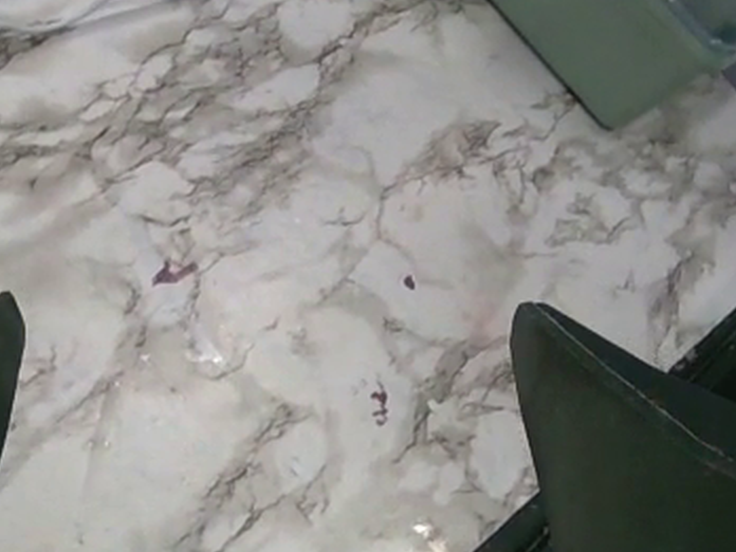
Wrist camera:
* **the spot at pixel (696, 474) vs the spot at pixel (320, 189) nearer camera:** The spot at pixel (696, 474).
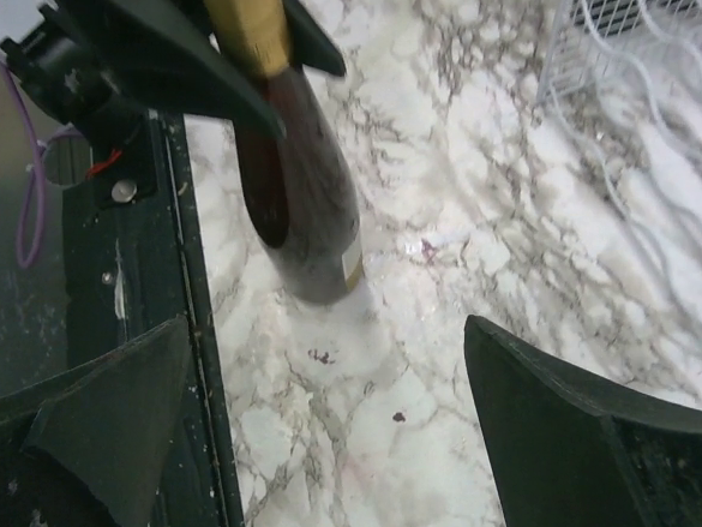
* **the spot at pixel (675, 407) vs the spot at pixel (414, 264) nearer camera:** The spot at pixel (675, 407).
